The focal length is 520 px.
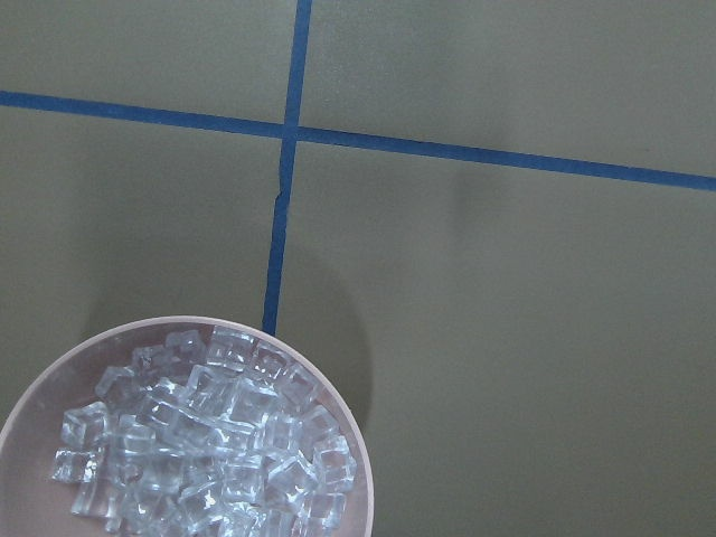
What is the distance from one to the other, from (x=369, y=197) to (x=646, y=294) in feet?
0.72

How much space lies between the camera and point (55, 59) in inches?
13.98

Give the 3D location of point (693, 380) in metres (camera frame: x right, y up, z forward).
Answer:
(0.253, -0.087, 0.391)

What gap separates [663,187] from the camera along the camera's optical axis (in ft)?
1.27

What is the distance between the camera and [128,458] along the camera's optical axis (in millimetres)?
315

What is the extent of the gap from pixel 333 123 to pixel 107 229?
175 millimetres

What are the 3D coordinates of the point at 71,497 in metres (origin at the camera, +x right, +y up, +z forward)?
(-0.178, -0.142, 0.318)

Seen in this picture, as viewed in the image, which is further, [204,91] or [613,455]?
[613,455]

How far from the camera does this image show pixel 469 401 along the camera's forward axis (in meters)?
0.38

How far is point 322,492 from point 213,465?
68 millimetres

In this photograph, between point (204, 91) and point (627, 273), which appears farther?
point (627, 273)

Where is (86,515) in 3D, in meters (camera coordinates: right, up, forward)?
(-0.170, -0.155, 0.321)

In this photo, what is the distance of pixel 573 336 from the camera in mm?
384

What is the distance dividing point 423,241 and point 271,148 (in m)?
0.13

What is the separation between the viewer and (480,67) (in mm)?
374

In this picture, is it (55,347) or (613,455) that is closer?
(55,347)

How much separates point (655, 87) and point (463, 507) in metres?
0.34

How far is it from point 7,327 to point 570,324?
401mm

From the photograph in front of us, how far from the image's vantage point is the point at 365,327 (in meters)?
0.37

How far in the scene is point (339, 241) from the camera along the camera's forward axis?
0.37 m

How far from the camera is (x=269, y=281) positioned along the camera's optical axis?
0.37m
